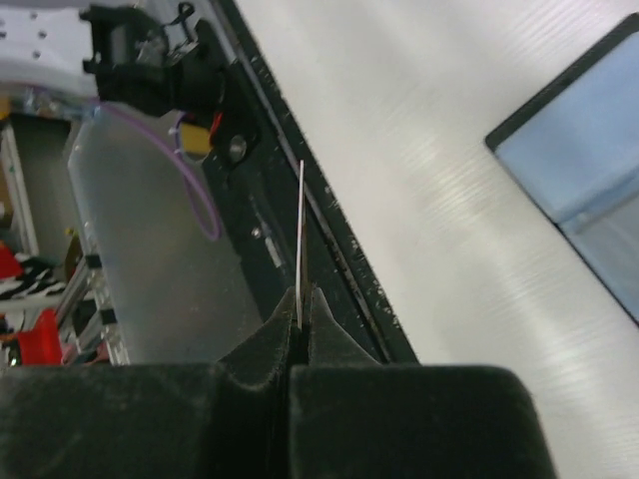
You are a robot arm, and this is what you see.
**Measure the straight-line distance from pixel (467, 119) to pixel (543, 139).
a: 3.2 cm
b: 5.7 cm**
b

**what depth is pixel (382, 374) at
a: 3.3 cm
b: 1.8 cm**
a

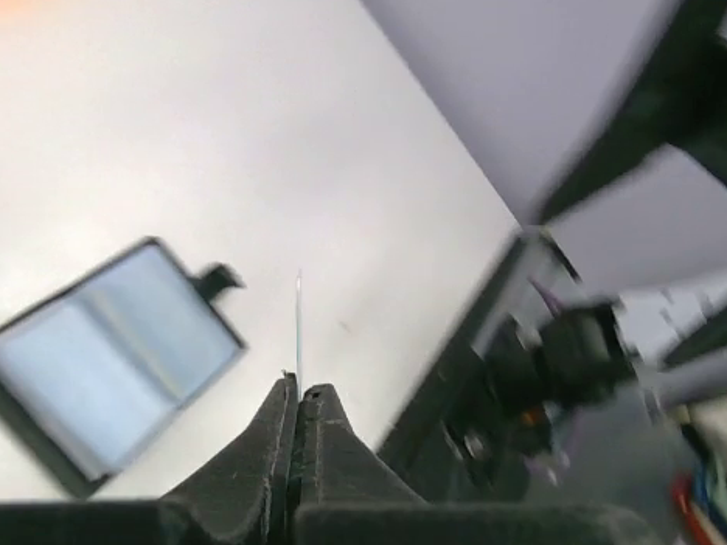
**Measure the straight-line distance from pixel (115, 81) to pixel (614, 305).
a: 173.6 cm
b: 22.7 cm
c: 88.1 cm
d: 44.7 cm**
d

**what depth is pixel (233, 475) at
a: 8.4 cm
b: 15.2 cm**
a

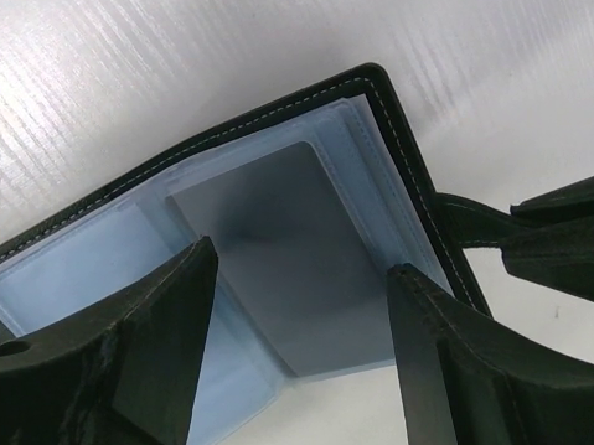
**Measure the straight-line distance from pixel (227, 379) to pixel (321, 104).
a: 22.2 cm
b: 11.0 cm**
b

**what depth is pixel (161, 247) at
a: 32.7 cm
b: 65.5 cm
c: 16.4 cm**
c

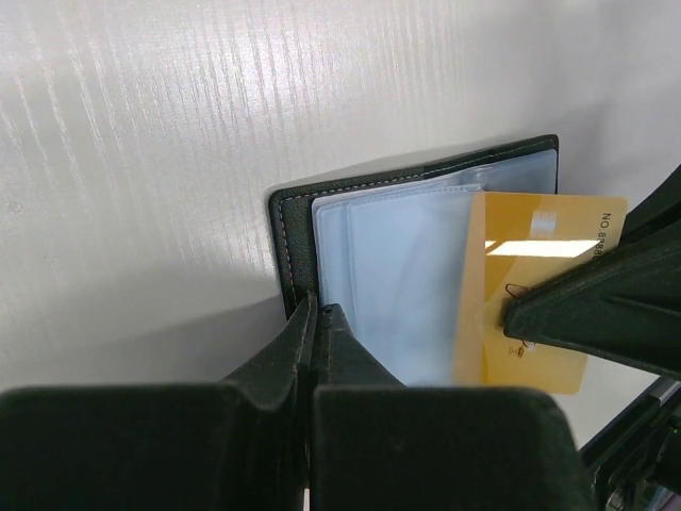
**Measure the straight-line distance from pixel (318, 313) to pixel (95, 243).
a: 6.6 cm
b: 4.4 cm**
a

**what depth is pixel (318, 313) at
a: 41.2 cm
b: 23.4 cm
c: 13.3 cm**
c

